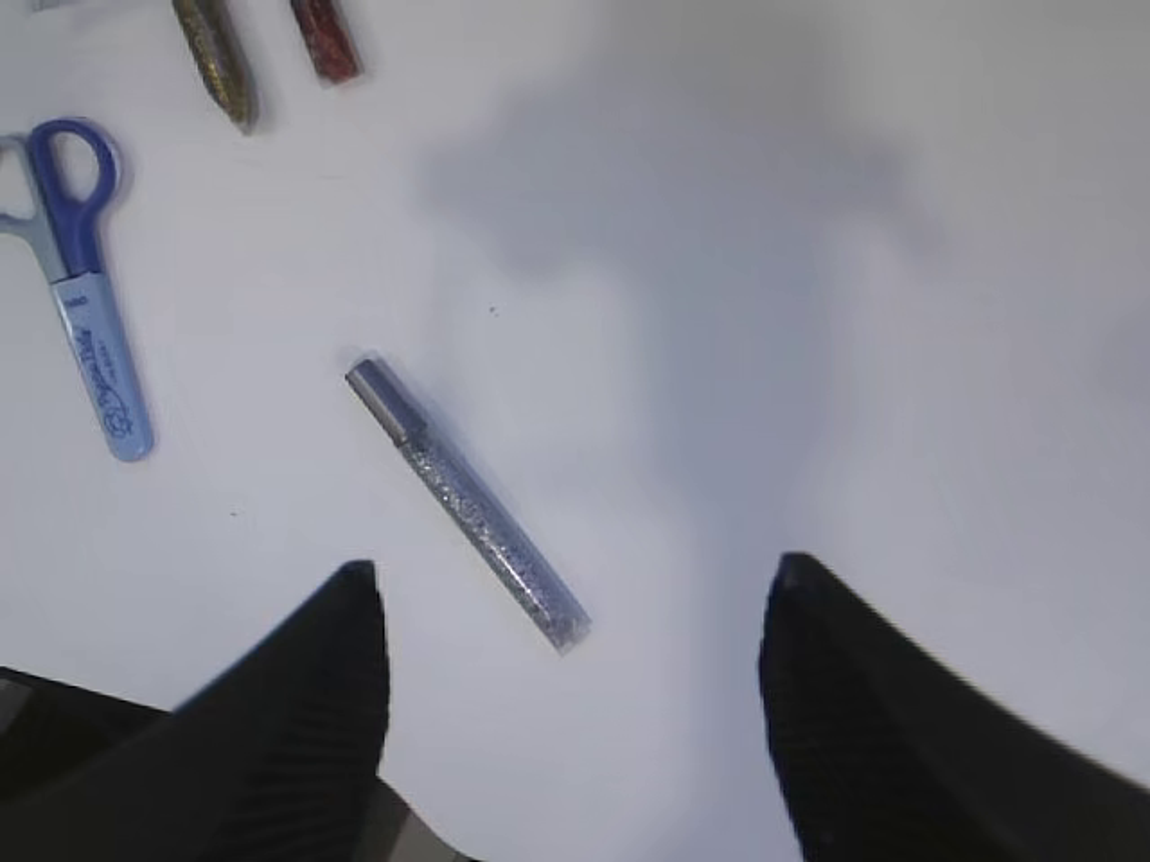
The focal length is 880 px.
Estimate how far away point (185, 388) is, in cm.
32.7
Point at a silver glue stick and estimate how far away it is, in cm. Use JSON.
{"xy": [469, 505], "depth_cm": 31.9}
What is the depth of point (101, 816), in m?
0.065
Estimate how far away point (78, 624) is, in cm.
33.4
